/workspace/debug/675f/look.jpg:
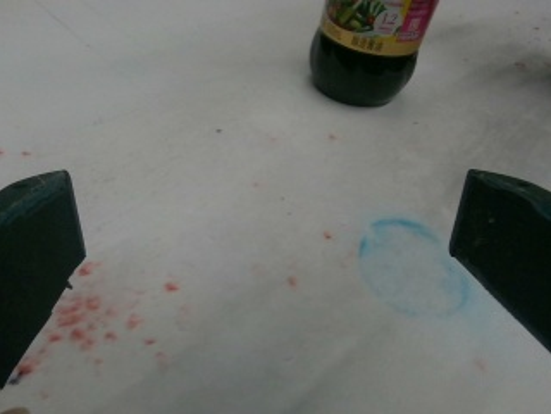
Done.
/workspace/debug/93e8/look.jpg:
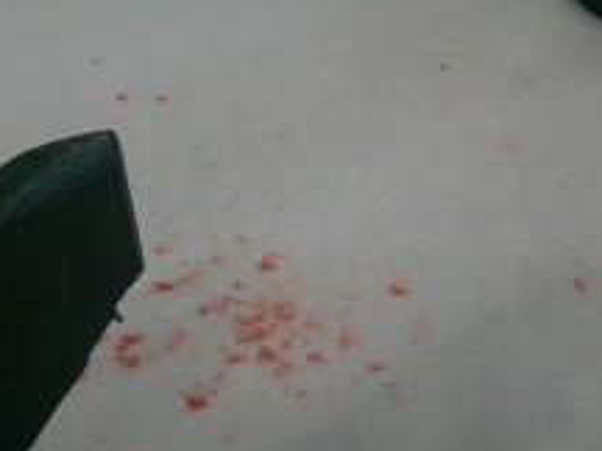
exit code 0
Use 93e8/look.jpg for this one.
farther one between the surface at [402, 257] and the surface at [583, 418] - The surface at [402, 257].
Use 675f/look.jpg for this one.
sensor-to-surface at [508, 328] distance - 15 cm.
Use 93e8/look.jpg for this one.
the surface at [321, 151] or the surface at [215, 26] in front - The surface at [321, 151].
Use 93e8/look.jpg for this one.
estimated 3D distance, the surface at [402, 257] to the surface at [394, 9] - 13 cm.
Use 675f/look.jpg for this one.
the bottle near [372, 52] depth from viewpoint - 21 cm.
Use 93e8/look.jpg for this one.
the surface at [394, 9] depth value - 24 cm.
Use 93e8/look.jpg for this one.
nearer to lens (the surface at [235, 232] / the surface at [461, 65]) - The surface at [235, 232].
